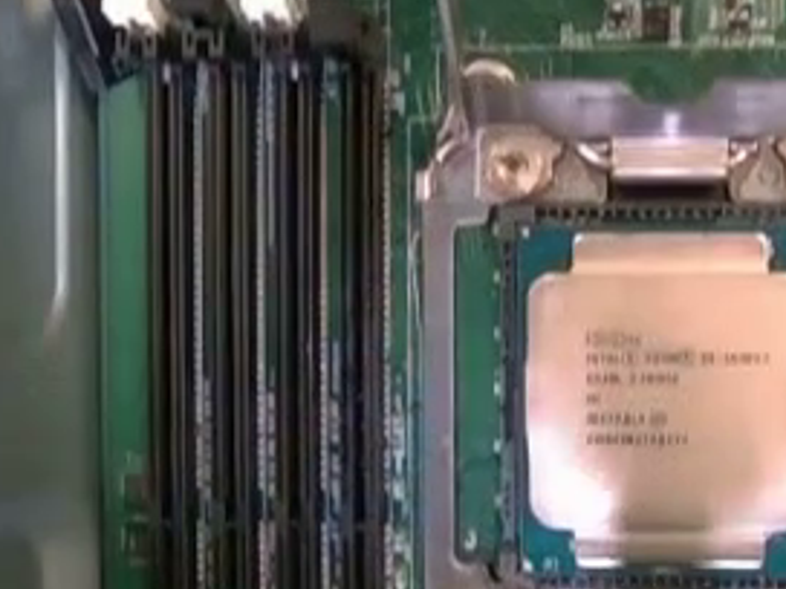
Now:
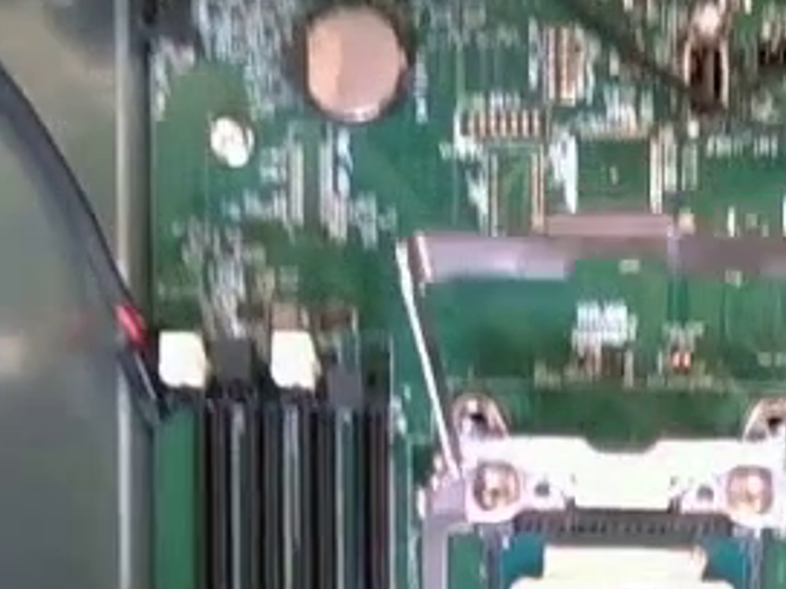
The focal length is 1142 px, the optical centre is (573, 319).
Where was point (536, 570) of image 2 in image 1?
[563, 265]
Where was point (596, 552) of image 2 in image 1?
[638, 240]
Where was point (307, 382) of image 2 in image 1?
[284, 15]
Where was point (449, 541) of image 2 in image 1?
[456, 237]
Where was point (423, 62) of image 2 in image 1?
out of view
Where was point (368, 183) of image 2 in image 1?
out of view
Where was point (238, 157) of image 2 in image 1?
out of view
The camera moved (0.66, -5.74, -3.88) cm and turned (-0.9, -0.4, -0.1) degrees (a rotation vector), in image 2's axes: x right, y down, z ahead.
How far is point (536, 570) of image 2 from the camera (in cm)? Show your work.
Match in image 1: (563, 265)
Lens distortion: small
Without the rotation = (563, 265) rotated by (0.9, 0.4, 0.1) degrees = (571, 247)
Parallax in y = 247 - 570 = -323 px
Pixels from centre = 247 - 319 = -72 px
Depth = (focal length · move down - pixels from centre · move ahead) / parallax = (1142 · (-5.74) - (-72) · (-3.88)) / (-323) = (-6555.08 - 279.36) / (-323) = -6834.44 / (-323) = 21.2 cm
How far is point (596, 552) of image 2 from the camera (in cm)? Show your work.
Match in image 1: (638, 240)
Lens distortion: small
Without the rotation = (638, 240) rotated by (0.9, 0.4, 0.1) degrees = (646, 222)
Parallax in y = 222 - 552 = -330 px
Pixels from centre = 222 - 319 = -97 px
Depth = (focal length · move down - pixels from centre · move ahead) / parallax = (1142 · (-5.74) - (-97) · (-3.88)) / (-330) = (-6555.08 - 376.36) / (-330) = -6931.44 / (-330) = 21.0 cm
